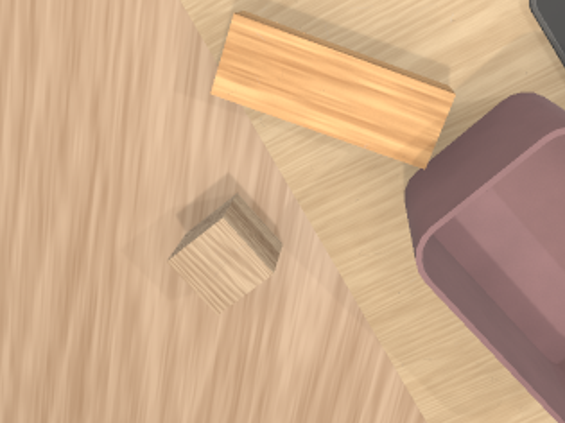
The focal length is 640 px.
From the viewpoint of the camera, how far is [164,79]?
0.337 m

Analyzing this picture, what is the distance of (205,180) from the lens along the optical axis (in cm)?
35.3

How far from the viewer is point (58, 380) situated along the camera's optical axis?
0.409 m

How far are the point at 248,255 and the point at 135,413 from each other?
153mm

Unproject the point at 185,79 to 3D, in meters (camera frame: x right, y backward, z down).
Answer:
(-0.049, -0.336, -0.068)

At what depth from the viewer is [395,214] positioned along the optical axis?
1.135ft

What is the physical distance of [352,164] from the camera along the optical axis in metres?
0.339

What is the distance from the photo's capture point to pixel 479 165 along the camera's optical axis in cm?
27.2

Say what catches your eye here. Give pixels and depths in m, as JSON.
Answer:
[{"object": "block", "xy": [330, 90], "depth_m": 0.301}]

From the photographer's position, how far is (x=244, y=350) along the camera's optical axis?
0.387 meters

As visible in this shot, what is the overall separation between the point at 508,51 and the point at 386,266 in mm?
132

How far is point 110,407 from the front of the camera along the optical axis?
1.352 ft

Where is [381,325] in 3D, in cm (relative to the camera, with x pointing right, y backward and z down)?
(5.7, -37.0, 6.6)
